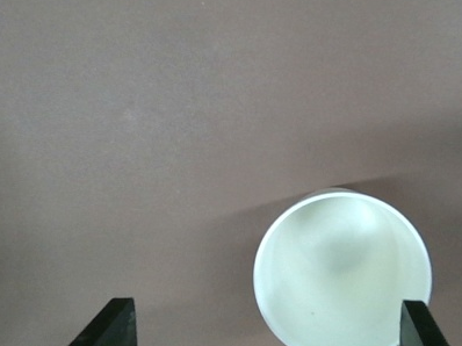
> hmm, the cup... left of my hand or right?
Right.
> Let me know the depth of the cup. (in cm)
27.5 cm.
